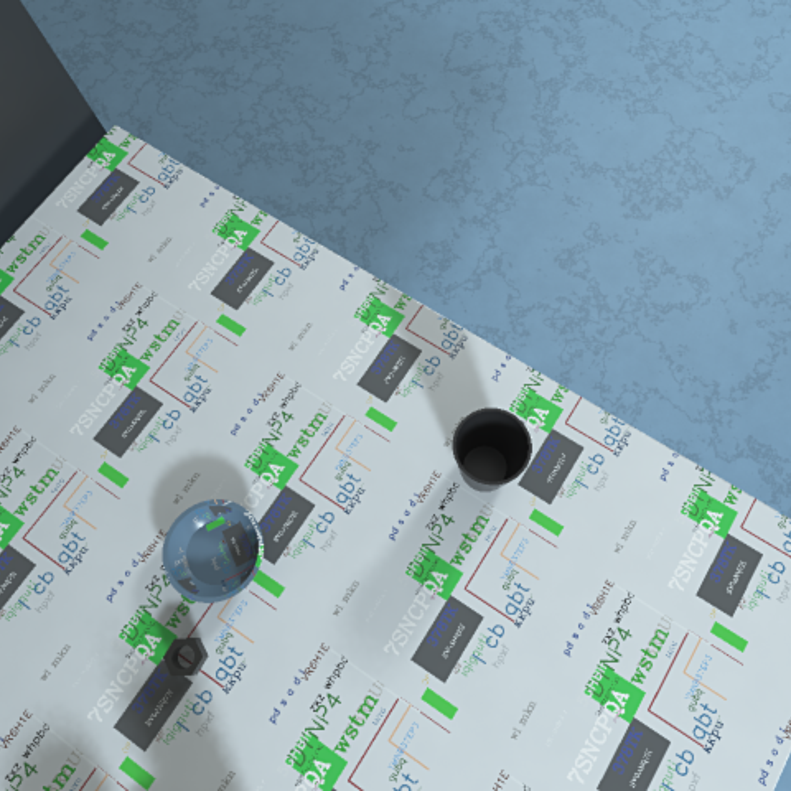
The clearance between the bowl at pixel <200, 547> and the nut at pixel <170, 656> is 33 mm.
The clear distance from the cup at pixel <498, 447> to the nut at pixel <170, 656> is 288 mm.
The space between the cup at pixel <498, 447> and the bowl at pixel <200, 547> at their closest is 196 mm.
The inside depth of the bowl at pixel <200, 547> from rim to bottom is 18 mm.
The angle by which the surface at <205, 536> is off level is 1 deg.
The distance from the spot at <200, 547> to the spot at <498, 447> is 307 mm.
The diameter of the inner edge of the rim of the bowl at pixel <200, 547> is 87 mm.
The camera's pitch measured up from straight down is 18 deg.
